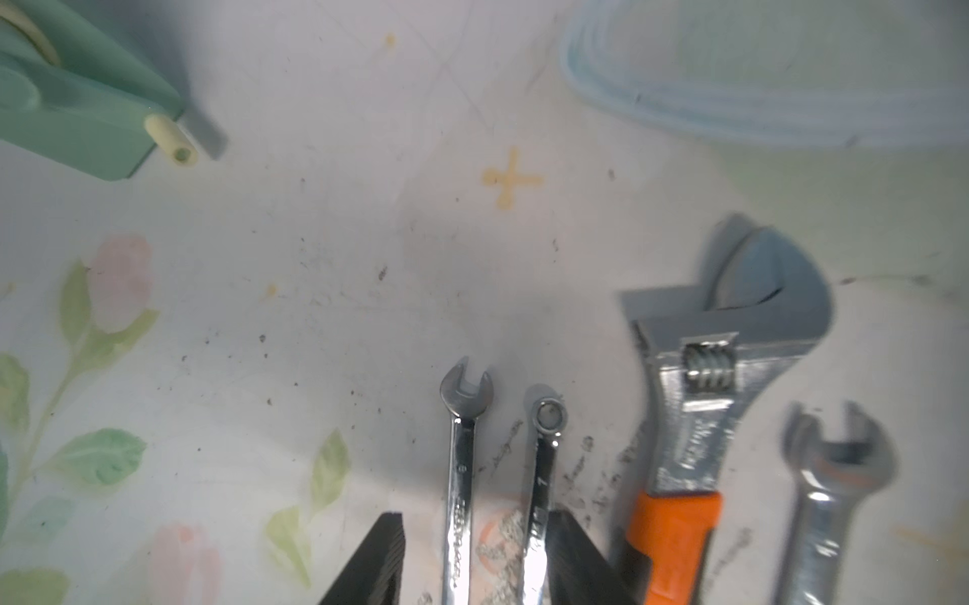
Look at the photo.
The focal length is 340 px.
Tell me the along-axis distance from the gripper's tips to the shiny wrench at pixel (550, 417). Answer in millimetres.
36 mm
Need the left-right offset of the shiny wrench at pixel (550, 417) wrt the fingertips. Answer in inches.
right by 1 in
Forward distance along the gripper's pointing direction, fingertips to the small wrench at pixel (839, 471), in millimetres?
16 mm
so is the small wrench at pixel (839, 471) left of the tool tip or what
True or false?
false
